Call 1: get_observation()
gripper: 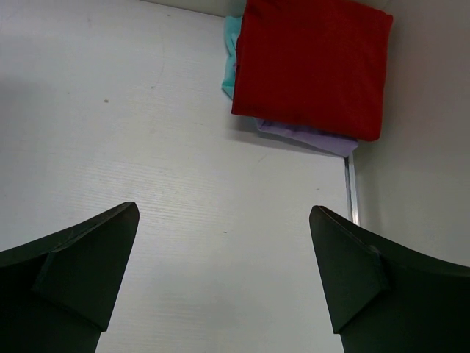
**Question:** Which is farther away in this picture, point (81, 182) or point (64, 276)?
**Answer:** Point (81, 182).

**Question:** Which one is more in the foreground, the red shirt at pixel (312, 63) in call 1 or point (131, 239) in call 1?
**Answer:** Point (131, 239) in call 1.

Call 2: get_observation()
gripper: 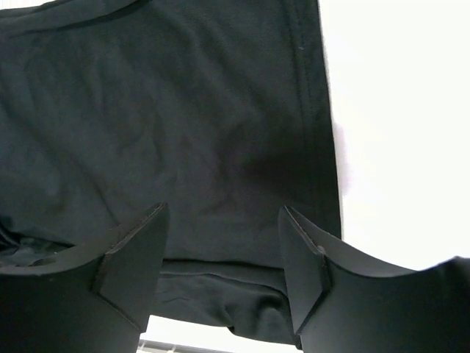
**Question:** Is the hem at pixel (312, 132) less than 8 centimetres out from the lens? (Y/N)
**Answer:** N.

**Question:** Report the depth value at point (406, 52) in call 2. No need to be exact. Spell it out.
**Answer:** Fifteen centimetres.

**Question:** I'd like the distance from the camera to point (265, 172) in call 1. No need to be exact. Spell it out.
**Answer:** Forty-five centimetres.

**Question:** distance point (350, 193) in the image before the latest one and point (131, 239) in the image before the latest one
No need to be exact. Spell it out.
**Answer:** Forty centimetres.

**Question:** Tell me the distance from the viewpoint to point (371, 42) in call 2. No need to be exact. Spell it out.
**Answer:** Fifteen centimetres.

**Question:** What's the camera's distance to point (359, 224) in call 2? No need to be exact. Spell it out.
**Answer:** Twenty-one centimetres.

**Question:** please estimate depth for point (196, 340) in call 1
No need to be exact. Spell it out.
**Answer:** Thirty-five centimetres.

